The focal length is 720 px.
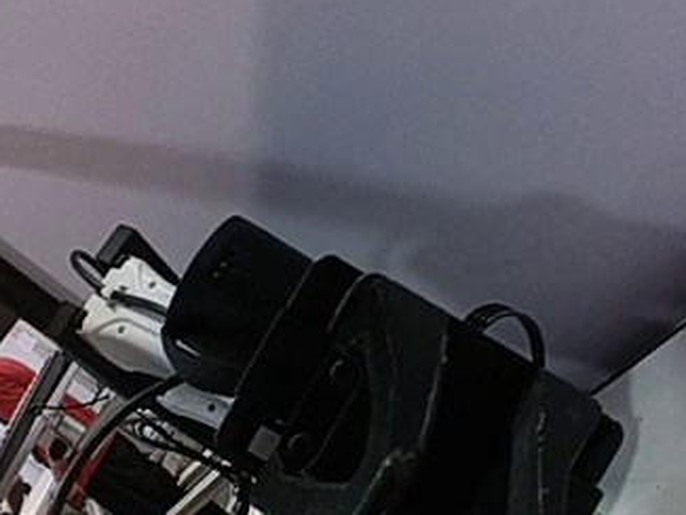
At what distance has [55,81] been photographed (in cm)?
62.0

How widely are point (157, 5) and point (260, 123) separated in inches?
5.40

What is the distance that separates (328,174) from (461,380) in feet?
1.556

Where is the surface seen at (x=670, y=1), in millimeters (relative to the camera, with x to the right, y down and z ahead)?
(258, -212, 517)

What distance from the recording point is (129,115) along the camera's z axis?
62.9 cm

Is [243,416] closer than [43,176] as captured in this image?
Yes

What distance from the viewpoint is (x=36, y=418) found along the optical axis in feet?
2.643

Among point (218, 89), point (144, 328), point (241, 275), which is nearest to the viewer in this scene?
point (241, 275)

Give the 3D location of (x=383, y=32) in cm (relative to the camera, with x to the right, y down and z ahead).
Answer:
(3.0, -18.2, 56.6)

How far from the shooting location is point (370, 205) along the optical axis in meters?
0.645

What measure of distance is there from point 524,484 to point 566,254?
0.539 meters

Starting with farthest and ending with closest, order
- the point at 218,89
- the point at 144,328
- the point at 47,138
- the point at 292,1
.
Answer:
the point at 47,138 > the point at 218,89 > the point at 292,1 > the point at 144,328

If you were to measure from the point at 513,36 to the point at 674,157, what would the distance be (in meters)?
0.178

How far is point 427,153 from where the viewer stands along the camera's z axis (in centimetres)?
61.3

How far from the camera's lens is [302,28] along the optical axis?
572mm

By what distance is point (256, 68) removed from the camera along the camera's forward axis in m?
0.593

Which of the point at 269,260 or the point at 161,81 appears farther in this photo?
the point at 161,81

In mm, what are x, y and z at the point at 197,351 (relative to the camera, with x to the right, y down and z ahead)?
(-56, 36, 274)

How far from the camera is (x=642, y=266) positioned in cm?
63.7

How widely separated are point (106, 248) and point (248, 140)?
0.191 m

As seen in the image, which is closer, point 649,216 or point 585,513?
point 585,513

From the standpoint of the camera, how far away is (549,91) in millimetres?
571

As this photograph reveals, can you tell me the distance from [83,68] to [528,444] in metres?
0.579
